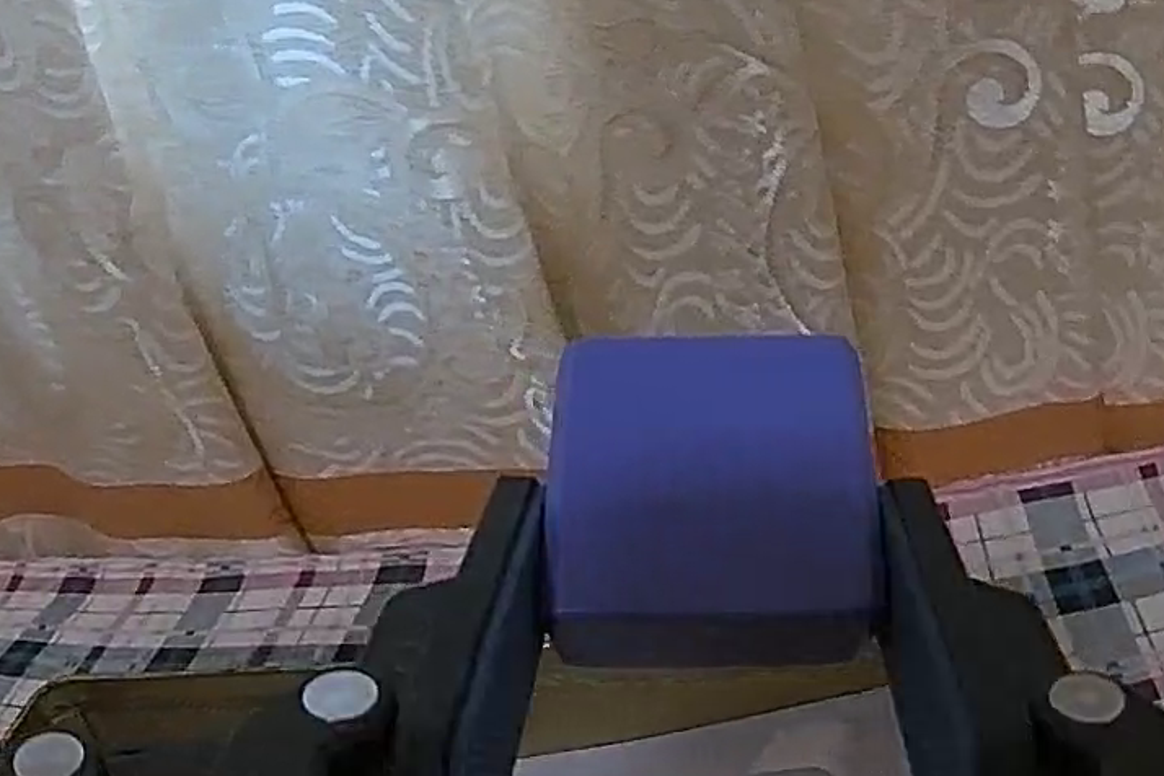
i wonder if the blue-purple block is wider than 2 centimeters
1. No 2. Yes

2.

